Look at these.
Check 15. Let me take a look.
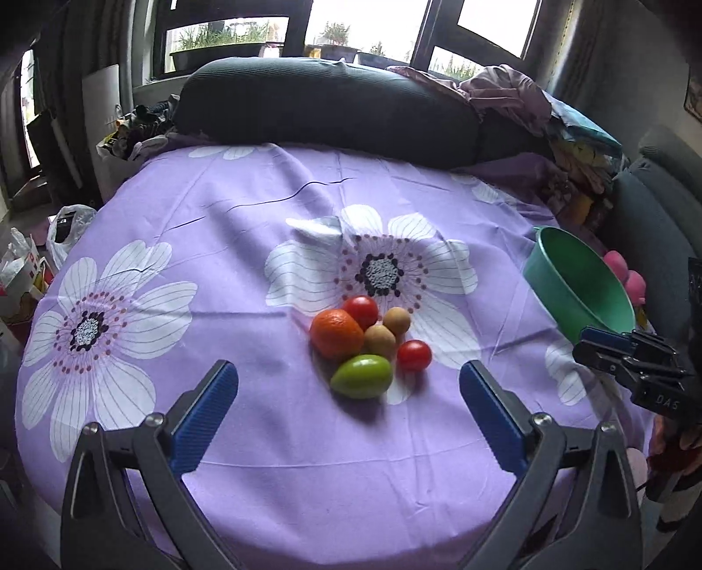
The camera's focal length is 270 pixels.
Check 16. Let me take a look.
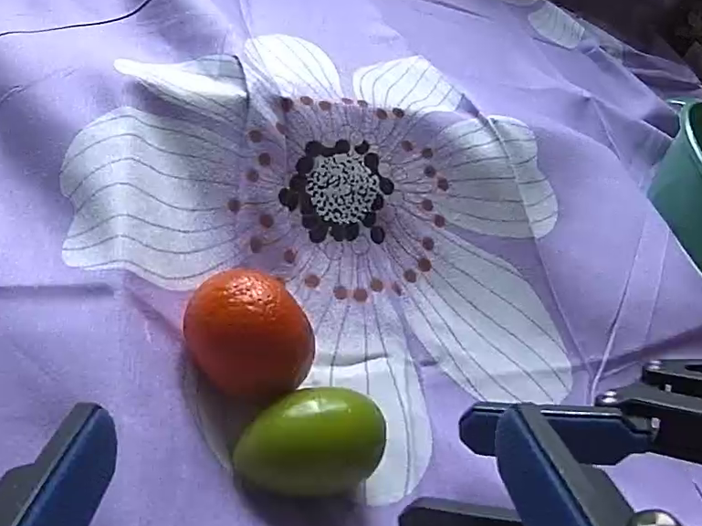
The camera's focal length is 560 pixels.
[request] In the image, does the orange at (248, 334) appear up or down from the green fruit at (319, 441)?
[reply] Up
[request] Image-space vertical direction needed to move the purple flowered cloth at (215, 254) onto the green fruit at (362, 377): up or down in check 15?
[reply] Down
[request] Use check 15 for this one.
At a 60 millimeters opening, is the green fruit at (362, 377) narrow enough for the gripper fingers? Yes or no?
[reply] Yes
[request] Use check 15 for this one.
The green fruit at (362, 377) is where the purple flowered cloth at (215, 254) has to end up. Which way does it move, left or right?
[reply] Right
